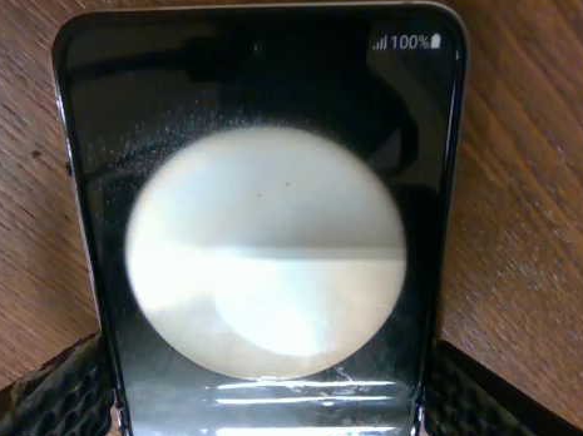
how far up or down should you move the gripper, in its own frame, to line up on the phone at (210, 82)? A rough figure will do.
Up by 6 cm.
What is the depth value of the phone? A rough figure will do.
7 cm.
How far left/right must the TCP travel to sit in line with the phone? A rough figure will do.
Left by 1 cm.
